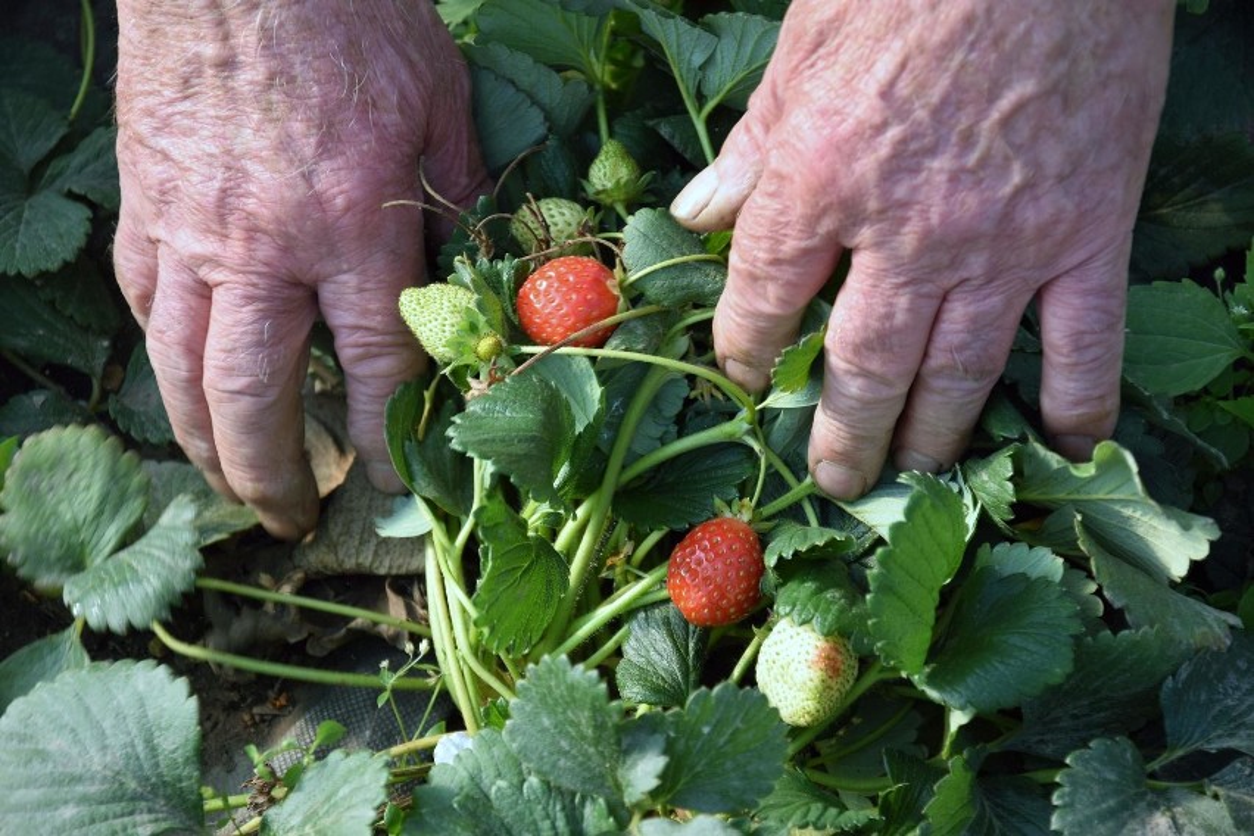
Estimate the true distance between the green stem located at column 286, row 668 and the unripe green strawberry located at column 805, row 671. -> About 7.1 inches, straight-line.
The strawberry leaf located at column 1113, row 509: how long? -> Probably 2.4 inches.
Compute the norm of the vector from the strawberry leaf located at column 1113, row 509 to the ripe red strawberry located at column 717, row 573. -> Straight line: 4.6 inches.
